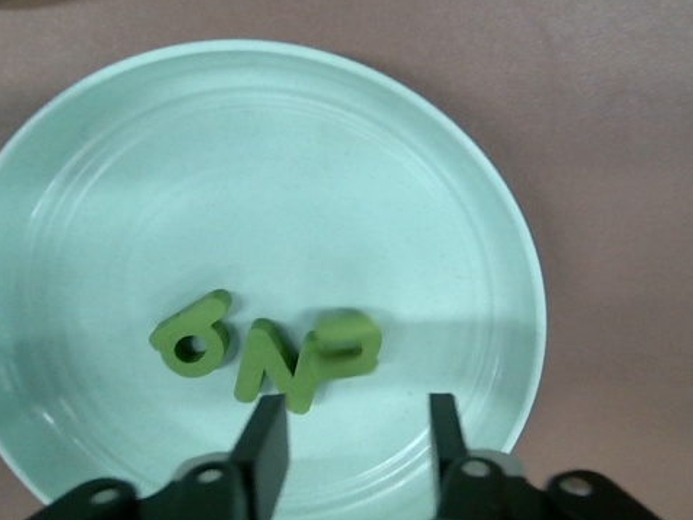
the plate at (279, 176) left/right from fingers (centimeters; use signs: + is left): +3
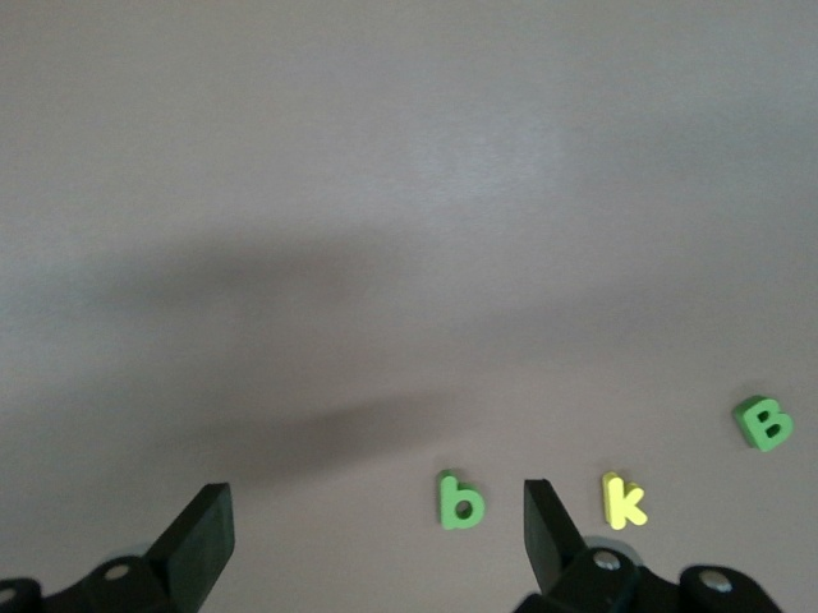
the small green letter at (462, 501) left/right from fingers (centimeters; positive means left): -4
